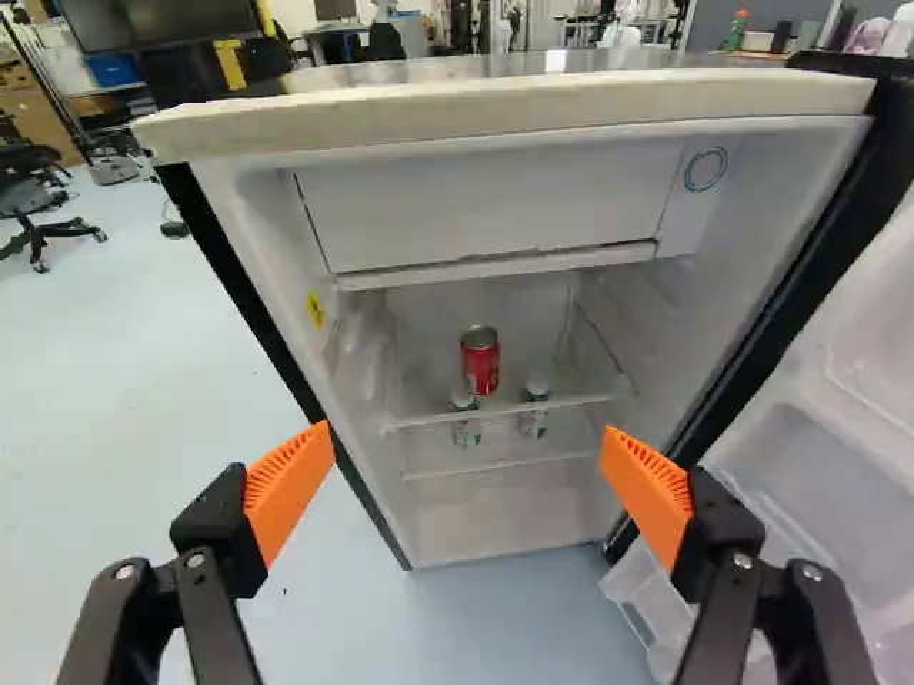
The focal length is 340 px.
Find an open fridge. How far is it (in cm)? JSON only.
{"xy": [501, 126], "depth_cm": 19.6}
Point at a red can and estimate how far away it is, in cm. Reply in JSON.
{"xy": [480, 360], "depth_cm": 49.8}
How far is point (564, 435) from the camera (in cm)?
68.0
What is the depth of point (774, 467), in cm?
28.6
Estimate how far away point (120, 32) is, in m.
2.489
